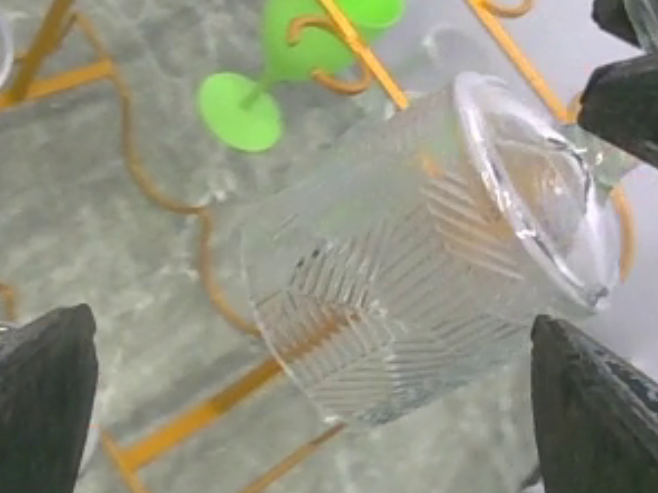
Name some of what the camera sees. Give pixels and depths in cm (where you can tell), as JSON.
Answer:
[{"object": "green glass", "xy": [311, 43]}, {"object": "ribbed bowl", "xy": [389, 282], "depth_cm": 21.7}]

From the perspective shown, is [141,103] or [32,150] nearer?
[32,150]

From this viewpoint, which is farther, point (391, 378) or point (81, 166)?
point (81, 166)

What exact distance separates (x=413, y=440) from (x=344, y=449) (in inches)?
2.48

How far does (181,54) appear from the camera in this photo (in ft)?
2.518

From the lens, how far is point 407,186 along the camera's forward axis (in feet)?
0.697

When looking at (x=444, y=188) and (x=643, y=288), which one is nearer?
(x=444, y=188)

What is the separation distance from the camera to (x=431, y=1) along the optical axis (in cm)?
83.9

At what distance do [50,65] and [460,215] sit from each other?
1.802 feet

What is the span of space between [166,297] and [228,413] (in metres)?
0.089

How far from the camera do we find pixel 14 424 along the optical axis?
4.50 inches

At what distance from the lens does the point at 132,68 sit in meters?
0.734

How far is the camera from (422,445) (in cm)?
71.8

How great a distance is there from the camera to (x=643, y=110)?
0.608 feet

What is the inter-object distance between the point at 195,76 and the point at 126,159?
11.0cm

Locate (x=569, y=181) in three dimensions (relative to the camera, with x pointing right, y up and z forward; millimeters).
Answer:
(56, 15, 222)

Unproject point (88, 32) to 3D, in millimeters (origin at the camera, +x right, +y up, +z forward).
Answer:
(-179, 160, 719)

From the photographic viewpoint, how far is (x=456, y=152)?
207 millimetres
